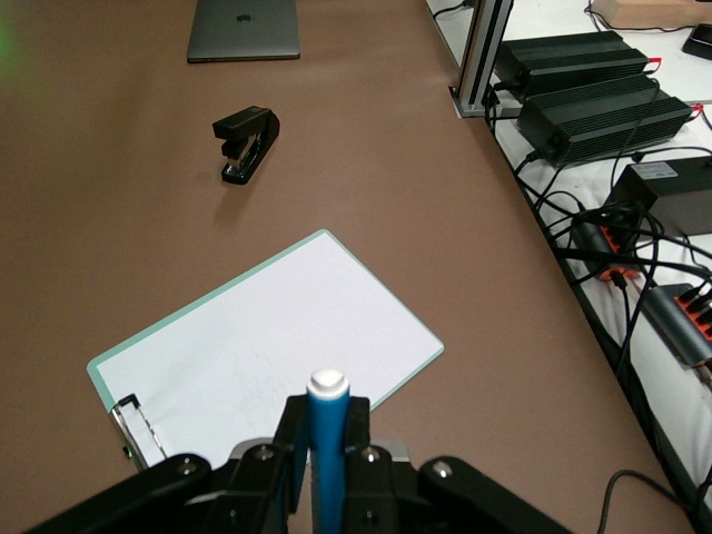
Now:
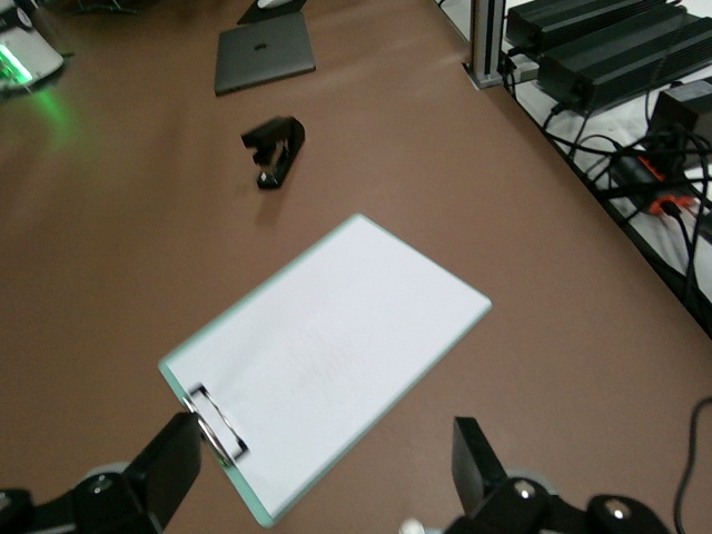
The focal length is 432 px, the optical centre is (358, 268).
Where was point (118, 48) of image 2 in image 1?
out of view
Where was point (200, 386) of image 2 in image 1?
[133, 397]
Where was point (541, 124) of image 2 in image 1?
[514, 167]
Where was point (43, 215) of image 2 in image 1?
out of view
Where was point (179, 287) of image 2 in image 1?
[121, 278]
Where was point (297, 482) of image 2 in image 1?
hidden
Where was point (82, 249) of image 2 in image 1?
[10, 213]
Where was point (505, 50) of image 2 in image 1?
[492, 83]
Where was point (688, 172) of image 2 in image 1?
[640, 251]
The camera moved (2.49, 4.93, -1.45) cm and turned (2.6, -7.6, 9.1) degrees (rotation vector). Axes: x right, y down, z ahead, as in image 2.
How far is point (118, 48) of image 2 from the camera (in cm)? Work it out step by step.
In image 1: out of view, so can't triangulate
Depth ~ 114.2 cm
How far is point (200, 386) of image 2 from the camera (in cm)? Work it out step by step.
In image 1: (133, 397)
Lens distortion: small
Corrected for the turn = (133, 397) rotated by (-2.6, 7.6, -9.1) degrees = (222, 439)
Shift in y = 439 - 386 = 53 px
Pixels from centre = 439 - 268 = 171 px
Depth = (focal length * move down - pixels from centre * move ahead) / shift = (432 * 4.93 - 171 * (-1.45)) / 53 = (2129.76 - (-247.95)) / 53 = 2377.71 / 53 = 44.9 cm
